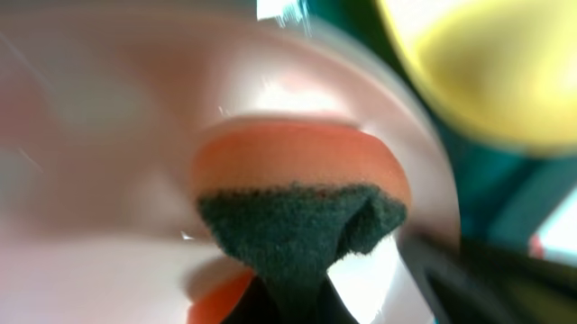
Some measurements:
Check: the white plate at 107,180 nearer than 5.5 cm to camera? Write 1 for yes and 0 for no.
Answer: 0
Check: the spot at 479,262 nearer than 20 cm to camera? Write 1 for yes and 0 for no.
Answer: 1
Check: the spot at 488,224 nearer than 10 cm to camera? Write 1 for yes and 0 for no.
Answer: 0
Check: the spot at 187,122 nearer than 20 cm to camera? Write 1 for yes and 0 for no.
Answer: 1
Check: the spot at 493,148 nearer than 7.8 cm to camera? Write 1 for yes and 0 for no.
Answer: 0
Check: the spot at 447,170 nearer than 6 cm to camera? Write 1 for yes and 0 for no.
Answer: 0
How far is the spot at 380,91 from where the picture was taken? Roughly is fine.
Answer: That's 9 cm.
